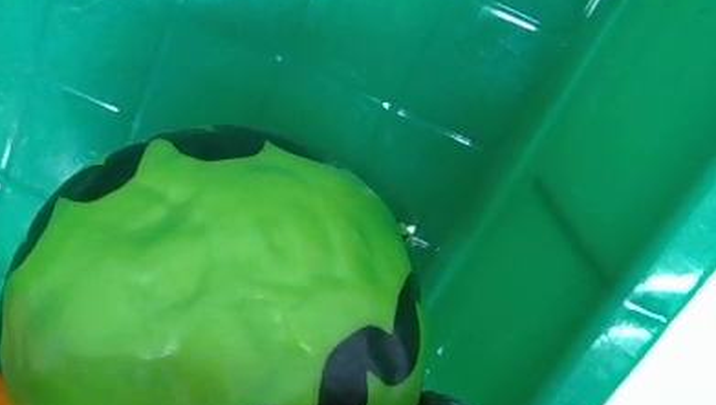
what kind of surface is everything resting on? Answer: it looks like the inside of a glossy green plastic bin or tray.
How far does the point at column 216, row 328 lie from the point of view of this shot, in inches? Answer: around 4.4 inches
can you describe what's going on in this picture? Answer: a big rounded object, bright lime on top with jagged black patches around its edges, sits at the lower left. it's inside a shiny green plastic container whose sloped side runs up the right. there's a bit of orange at the left edge and a plain white area in the lower right corner.
